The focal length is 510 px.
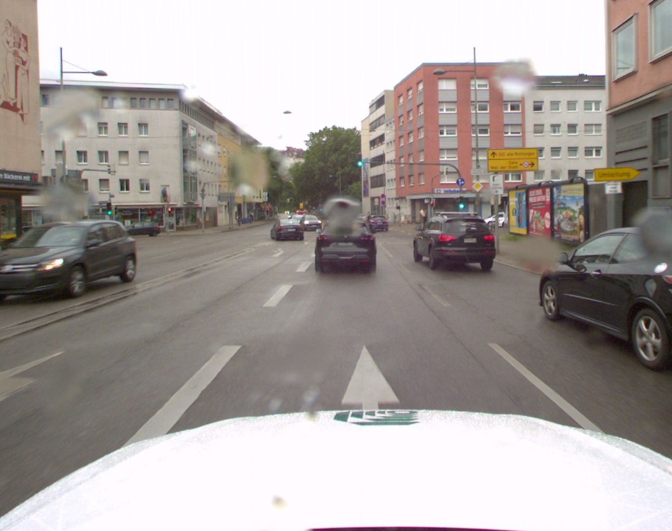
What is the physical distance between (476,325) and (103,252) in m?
8.83

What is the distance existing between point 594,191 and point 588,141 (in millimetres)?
45826

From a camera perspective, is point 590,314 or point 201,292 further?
point 201,292

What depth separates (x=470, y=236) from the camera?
1480 centimetres

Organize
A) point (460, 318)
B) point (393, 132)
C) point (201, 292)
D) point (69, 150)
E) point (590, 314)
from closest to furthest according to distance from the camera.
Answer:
point (590, 314), point (460, 318), point (201, 292), point (69, 150), point (393, 132)

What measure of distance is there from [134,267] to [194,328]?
722 cm

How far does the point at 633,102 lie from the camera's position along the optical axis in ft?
50.4

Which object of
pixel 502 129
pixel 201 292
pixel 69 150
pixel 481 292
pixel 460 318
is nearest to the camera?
pixel 460 318

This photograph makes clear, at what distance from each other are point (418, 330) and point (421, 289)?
4.36 metres

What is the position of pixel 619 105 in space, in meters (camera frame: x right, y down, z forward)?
(9.65, -5.33, 16.31)

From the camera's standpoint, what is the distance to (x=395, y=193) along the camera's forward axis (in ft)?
241

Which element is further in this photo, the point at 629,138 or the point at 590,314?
the point at 629,138

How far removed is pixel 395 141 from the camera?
70.3m

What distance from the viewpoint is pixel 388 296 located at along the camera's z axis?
10565 millimetres

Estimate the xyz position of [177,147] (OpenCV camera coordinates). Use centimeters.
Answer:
(-1703, -1277, 5589)

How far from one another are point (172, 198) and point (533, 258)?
149 ft

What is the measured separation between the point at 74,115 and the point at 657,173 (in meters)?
54.9

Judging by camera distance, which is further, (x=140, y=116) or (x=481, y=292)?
(x=140, y=116)

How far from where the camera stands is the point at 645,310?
512cm

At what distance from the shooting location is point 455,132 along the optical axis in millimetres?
59066

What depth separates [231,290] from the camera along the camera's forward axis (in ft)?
38.2

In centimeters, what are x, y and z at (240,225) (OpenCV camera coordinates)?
(-1406, -599, 7706)

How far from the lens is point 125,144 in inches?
2144
